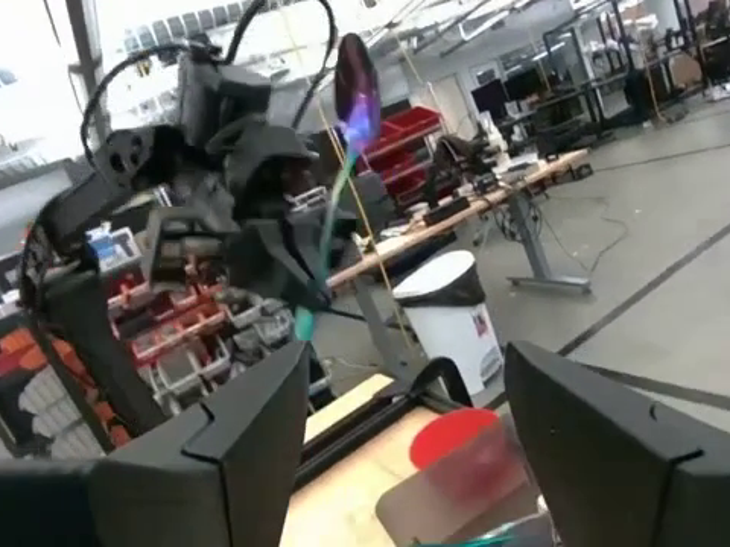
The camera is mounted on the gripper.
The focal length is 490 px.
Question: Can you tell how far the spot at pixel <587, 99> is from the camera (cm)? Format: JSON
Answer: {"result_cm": 548.5}

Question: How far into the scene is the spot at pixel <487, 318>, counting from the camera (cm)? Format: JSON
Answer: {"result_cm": 242.6}

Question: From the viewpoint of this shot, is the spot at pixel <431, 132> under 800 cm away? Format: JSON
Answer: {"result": true}

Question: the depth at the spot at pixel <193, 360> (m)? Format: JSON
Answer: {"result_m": 2.180}

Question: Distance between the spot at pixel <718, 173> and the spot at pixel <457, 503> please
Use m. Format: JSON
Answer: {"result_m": 4.454}

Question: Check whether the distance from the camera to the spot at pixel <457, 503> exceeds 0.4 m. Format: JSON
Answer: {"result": true}

